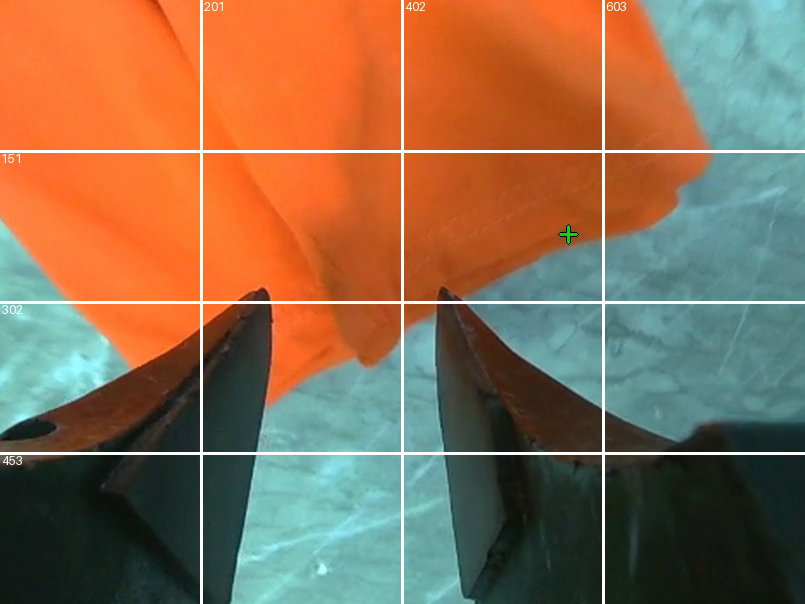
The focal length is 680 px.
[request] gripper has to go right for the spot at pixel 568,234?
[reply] Yes.
